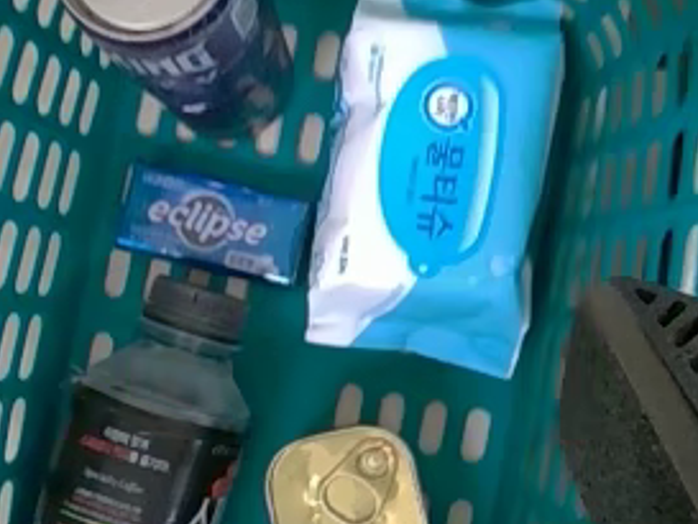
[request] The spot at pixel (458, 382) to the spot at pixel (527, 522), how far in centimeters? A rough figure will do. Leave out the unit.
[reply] 7
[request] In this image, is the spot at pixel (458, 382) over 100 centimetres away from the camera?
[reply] No.
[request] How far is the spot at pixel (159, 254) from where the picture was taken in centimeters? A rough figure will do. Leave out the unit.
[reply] 41
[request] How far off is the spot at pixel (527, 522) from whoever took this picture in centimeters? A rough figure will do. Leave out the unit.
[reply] 38
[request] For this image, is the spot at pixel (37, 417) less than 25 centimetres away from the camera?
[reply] No.
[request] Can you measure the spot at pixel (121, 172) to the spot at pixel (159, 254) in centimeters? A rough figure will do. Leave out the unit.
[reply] 4
